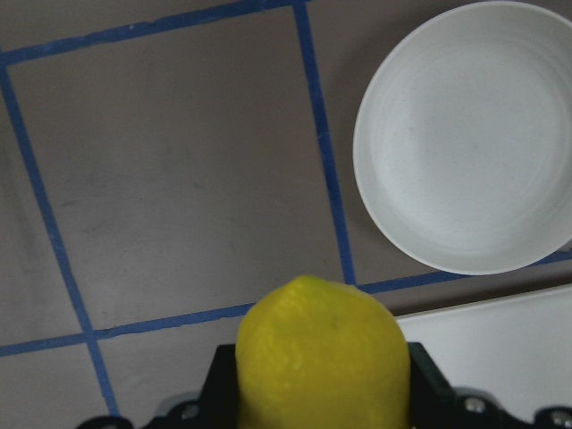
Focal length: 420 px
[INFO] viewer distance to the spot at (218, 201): 34 cm
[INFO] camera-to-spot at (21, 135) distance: 33 cm
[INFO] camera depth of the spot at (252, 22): 31 cm
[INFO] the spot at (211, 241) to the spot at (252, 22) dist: 18 cm
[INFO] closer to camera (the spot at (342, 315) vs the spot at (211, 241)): The spot at (342, 315)
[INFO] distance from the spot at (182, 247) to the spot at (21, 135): 16 cm
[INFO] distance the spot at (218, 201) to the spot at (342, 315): 23 cm
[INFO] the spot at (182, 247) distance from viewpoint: 35 cm
